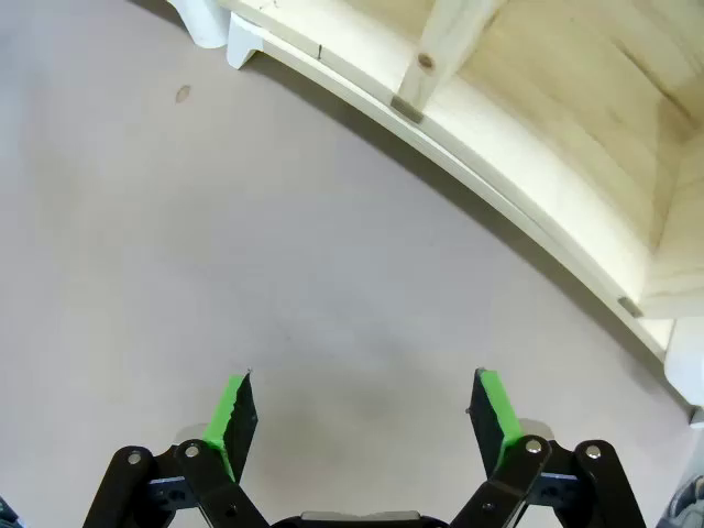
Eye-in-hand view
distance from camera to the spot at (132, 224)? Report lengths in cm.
The estimated depth of the spot at (132, 224) from the camera is 24.3 cm.
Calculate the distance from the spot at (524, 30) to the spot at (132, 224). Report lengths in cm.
As the crow flies, the spot at (524, 30) to the spot at (132, 224) is 30.8 cm.
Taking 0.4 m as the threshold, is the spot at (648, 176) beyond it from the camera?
no
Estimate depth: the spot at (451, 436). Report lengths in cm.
From the lens, the spot at (451, 436) is about 24.9 cm away.
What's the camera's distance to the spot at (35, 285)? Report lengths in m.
The estimated depth of the spot at (35, 285) from the camera is 0.226 m.
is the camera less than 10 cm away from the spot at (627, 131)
no
